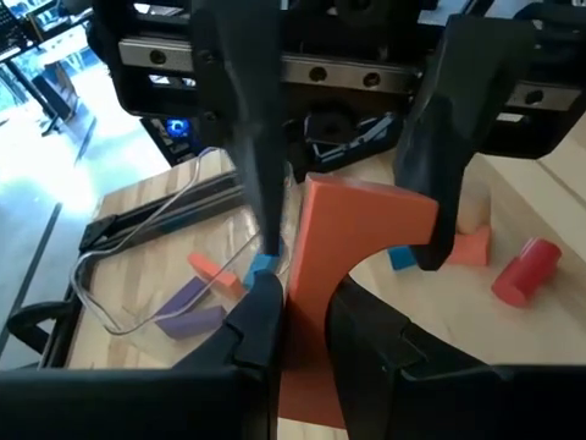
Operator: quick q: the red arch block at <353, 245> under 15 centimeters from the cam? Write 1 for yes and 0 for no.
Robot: 1
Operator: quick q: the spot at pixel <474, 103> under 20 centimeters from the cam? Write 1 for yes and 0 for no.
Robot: 1
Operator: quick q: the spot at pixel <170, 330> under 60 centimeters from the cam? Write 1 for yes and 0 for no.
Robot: 1
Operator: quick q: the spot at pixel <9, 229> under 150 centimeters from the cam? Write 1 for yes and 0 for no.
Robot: 0
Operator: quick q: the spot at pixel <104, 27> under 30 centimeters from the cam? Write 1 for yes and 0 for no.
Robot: 1
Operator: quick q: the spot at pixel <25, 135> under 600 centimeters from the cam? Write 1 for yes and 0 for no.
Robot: 1
